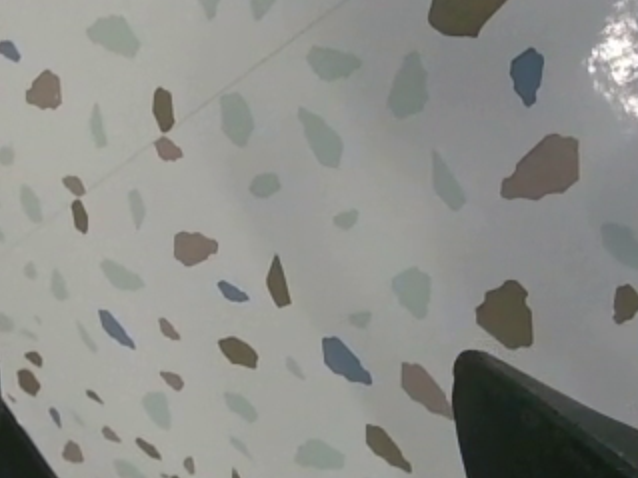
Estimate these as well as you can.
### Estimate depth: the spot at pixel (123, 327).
11.5 in

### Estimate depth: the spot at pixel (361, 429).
9.7 in

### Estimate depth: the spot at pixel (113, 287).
11.2 in

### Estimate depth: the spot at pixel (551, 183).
7.0 in

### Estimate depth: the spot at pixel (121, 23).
8.8 in

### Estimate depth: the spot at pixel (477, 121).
7.1 in

